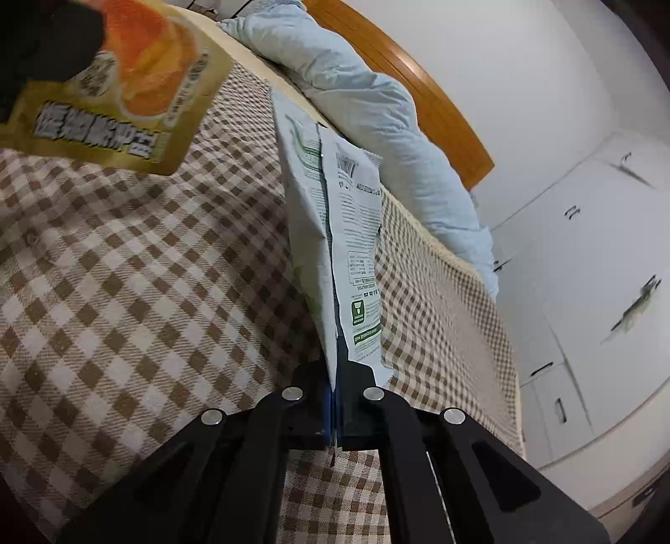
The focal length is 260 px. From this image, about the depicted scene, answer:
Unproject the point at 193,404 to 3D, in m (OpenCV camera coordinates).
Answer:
(-0.045, 0.041, 0.068)

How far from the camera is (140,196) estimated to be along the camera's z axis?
0.287 feet

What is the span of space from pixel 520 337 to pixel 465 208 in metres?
0.896

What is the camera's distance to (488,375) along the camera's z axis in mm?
380

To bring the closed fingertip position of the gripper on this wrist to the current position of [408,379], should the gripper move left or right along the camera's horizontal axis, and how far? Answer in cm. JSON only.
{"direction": "right", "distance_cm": 5.5}

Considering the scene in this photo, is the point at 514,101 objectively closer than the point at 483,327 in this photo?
No

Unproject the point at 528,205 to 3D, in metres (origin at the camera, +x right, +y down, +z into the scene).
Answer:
(1.568, -0.577, 1.571)

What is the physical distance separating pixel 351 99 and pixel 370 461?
712mm

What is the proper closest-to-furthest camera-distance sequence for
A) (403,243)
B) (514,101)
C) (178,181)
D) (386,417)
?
(386,417) < (178,181) < (403,243) < (514,101)

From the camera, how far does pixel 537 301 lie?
109.1cm

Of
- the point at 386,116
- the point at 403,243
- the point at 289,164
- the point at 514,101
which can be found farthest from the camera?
the point at 514,101

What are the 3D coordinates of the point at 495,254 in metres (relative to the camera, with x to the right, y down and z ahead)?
(1.172, -0.166, 1.597)

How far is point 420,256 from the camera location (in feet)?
1.459

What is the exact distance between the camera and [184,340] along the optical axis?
0.076 metres

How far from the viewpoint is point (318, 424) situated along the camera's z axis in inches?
2.60

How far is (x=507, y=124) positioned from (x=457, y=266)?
62.53 inches

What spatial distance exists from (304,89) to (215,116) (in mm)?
653

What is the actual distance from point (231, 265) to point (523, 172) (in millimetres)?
2179

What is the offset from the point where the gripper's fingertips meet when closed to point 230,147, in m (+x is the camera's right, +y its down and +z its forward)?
(-0.078, -0.133, 0.035)

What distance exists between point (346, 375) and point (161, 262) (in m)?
0.082

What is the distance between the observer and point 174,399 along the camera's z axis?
2.50 inches

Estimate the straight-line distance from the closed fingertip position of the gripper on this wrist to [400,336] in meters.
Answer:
0.091

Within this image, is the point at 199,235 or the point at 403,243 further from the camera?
the point at 403,243

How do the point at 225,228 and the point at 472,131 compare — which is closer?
the point at 225,228

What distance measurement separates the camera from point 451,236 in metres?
0.607

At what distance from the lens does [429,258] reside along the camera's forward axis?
1.642 ft

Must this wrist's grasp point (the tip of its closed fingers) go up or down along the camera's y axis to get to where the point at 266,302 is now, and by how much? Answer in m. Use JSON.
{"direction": "up", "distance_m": 0.025}
